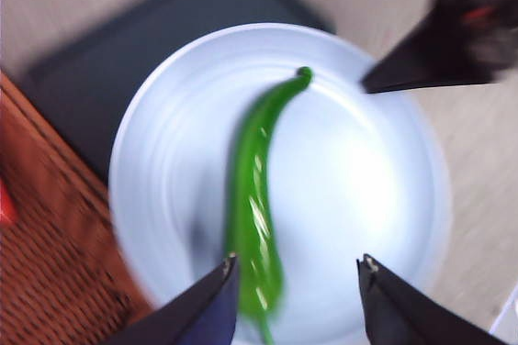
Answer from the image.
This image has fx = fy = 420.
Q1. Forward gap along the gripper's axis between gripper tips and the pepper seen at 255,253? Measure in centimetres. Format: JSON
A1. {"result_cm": 10.2}

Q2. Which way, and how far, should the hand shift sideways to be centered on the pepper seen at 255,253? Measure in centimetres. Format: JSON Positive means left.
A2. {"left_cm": 2.7}

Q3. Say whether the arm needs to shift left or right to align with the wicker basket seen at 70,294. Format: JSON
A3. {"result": "left"}

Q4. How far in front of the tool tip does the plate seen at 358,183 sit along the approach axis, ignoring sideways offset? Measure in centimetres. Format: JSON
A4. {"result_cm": 18.9}

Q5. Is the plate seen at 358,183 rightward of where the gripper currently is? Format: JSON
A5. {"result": true}

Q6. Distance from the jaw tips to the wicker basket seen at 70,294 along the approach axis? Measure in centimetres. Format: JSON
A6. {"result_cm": 13.3}

